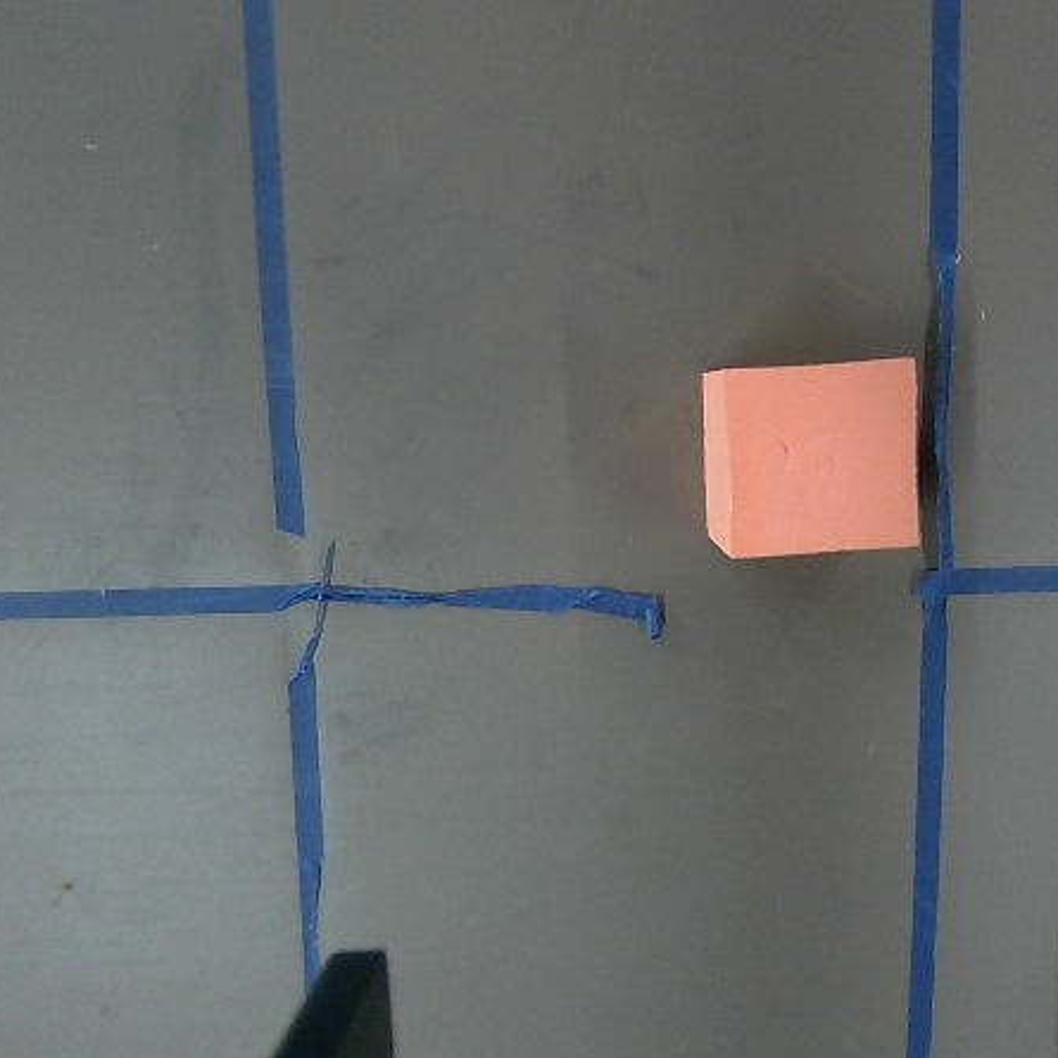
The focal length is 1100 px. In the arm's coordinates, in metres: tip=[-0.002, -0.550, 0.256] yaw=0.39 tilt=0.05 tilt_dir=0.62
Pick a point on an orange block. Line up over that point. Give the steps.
Orange block: at (809, 441)
Spot straight below the gripper: (643, 667)
Error right in the image ~ 0.051 m
Error up in the image ~ 0.081 m
Image right, in the arm's axes = (cos(yaw), sin(yaw)) = (cos(0.39), sin(0.39)) = (0.925, 0.380)
Image up, in the arm's axes = (-sin(yaw), cos(yaw)) = (-0.380, 0.925)
Move = error right * image right + error up * image up = 0.051 * (0.925, 0.380) + 0.081 * (-0.380, 0.925) = (0.016, 0.094) m
New position = tip + move = (-0.002, -0.550) + (0.016, 0.094) = (0.014, -0.456) m
Distance to move = sqrt(0.016**2 + 0.094**2) = 0.095 m
Lined up to begin with (within 0.02 m)? 0.095 >= 0.02, so no
